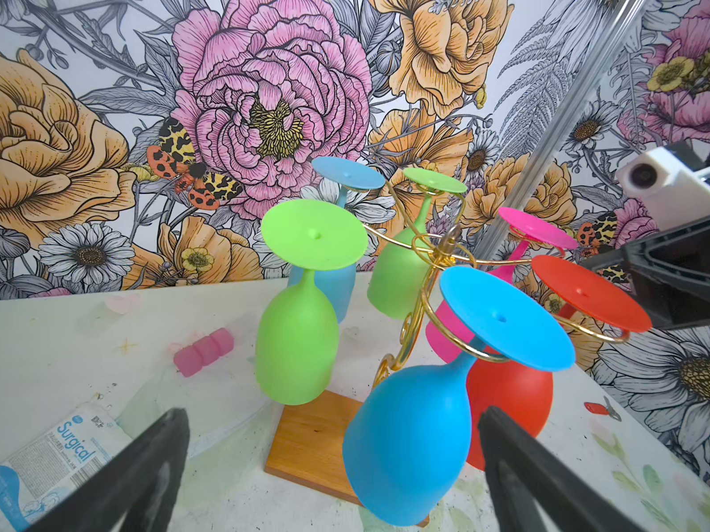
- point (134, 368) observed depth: 43.1 cm.
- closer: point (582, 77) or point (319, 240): Point (319, 240).
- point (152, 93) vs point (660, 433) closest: Point (152, 93).
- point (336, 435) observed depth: 42.7 cm.
